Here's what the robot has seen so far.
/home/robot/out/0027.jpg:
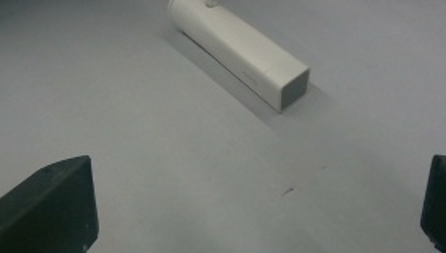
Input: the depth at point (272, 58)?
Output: Depth: 6.4 inches.
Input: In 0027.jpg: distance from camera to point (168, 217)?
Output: I'd say 5.7 inches.
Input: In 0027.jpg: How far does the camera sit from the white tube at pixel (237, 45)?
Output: Depth: 6.7 inches.
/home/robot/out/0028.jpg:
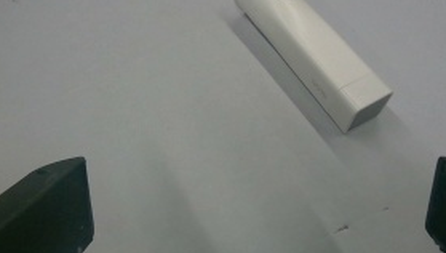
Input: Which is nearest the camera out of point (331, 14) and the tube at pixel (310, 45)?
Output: The tube at pixel (310, 45).
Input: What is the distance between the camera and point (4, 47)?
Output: Approximately 7.7 inches.
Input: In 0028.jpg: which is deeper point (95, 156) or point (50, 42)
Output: I'd go with point (50, 42).
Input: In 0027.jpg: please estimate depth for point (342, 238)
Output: Maybe 5.2 inches.
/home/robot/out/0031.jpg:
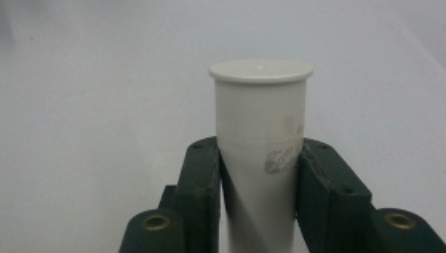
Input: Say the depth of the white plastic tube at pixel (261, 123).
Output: Roughly 3.3 inches from the viewpoint.
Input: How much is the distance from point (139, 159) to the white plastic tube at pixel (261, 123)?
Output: Estimated: 4.7 inches.
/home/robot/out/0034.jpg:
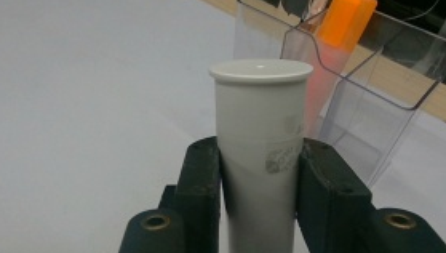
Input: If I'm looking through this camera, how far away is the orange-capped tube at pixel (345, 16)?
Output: I'd estimate 8.7 inches.
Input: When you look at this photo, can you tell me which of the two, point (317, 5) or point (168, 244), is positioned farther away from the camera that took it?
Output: Point (317, 5) is further.
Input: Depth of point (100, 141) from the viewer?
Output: Roughly 10.6 inches from the viewpoint.
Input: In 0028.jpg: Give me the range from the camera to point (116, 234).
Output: Around 5.4 inches.
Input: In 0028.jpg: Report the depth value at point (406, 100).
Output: Close to 6.1 inches.
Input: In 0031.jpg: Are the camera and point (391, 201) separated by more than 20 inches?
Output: No
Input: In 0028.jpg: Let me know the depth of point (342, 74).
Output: The camera is 5.5 inches from point (342, 74).
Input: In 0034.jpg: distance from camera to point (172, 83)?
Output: I'd say 12.9 inches.
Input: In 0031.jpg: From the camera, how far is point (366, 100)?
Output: Approximately 8.7 inches.
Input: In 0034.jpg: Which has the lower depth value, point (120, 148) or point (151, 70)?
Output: Point (120, 148) is in front.
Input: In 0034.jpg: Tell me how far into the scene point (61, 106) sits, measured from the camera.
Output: Depth: 11.7 inches.
